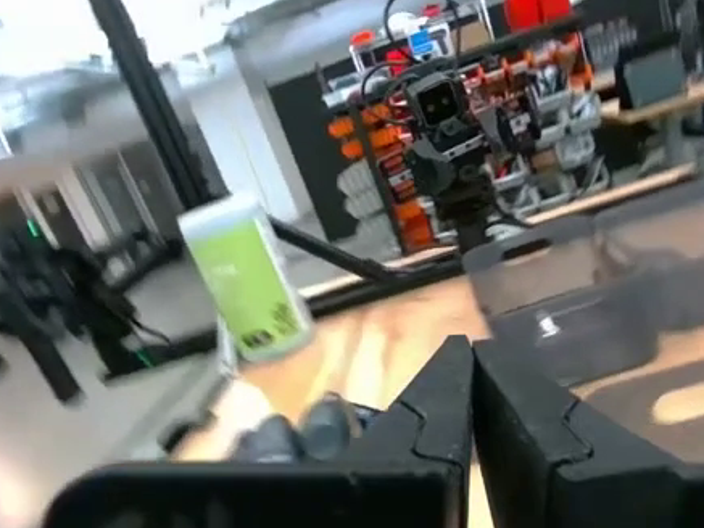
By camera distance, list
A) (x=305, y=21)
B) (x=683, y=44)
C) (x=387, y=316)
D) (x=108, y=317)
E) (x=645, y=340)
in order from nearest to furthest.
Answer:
(x=645, y=340), (x=387, y=316), (x=108, y=317), (x=683, y=44), (x=305, y=21)

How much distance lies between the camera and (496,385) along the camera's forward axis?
0.254 feet

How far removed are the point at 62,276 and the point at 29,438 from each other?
287.4 centimetres

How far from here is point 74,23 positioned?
12.581ft

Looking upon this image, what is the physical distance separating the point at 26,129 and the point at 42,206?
0.60m

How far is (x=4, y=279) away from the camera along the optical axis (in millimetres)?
690

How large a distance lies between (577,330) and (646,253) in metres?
0.11

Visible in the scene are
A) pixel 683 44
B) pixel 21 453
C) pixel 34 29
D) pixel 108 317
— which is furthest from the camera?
pixel 34 29

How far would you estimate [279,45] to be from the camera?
168.32 inches

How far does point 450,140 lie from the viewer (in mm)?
570

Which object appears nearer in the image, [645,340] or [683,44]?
[645,340]

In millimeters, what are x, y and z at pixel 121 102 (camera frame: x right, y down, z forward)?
(-1805, -1287, 4394)

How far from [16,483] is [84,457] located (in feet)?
1.09

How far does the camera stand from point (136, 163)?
176.77 inches

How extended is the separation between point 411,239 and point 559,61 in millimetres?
1086

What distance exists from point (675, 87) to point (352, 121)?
1.48 m

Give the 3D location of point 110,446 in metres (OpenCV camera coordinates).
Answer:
(-1.156, 0.887, 2.672)

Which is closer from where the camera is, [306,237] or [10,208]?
[306,237]

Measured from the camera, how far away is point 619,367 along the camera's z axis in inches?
15.30

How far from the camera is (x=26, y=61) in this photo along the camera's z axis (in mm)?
3934

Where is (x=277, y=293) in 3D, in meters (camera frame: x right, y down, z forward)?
(-0.093, 0.039, 0.695)

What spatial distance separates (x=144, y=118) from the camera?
0.73 m

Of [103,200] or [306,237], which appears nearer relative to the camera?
[306,237]
